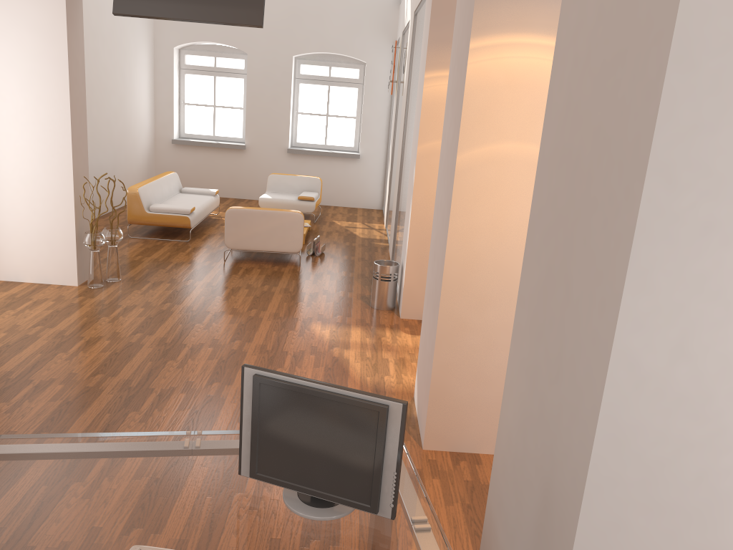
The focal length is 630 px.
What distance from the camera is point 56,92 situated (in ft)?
18.7

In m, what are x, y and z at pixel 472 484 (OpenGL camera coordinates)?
(0.58, -1.14, -3.46)

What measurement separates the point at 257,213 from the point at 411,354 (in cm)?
302

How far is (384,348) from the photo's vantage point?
5272 mm

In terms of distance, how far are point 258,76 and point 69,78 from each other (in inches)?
236

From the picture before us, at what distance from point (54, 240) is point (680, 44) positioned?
6119 mm

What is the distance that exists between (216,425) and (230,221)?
3.86m

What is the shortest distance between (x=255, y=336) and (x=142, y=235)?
12.8ft

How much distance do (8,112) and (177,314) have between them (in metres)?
2.40

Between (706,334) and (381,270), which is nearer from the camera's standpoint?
(706,334)

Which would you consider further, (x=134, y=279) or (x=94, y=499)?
(x=134, y=279)

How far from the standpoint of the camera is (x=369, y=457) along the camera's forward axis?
1.82 meters

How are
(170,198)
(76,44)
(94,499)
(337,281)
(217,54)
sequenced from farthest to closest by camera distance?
(217,54) > (170,198) > (337,281) > (76,44) > (94,499)

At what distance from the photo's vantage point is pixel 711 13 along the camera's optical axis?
105 cm

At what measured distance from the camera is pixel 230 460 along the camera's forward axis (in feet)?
7.11

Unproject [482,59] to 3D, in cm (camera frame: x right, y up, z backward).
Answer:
(58, 108, -319)

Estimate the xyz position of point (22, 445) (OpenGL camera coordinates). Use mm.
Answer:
(-1167, -579, -2154)

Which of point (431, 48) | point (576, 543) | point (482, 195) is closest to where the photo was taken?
point (576, 543)

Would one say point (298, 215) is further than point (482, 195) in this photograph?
Yes

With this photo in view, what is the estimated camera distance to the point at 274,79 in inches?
448

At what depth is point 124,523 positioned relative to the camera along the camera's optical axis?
1.82 metres

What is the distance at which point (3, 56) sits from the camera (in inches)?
222

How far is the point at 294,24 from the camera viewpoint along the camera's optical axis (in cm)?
1114
